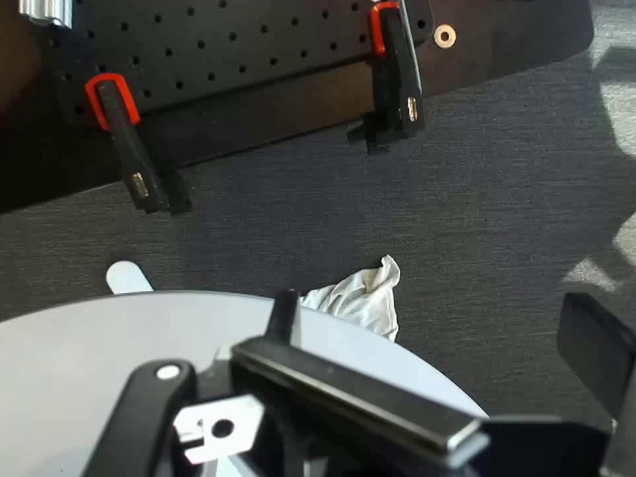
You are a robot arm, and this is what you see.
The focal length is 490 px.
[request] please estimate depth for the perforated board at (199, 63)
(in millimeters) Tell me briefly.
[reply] The distance between the lens and the perforated board at (199, 63) is 401 millimeters.
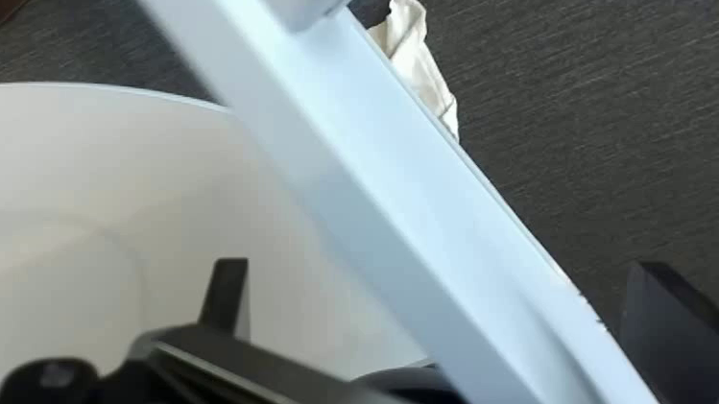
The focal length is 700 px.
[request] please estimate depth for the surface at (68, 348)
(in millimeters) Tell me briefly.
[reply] The distance between the lens and the surface at (68, 348) is 509 millimeters.
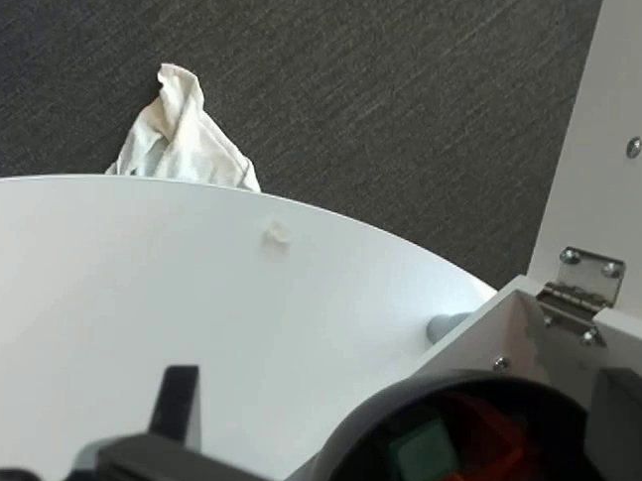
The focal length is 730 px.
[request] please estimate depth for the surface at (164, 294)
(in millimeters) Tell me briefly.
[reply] The distance between the lens and the surface at (164, 294) is 421 millimeters.
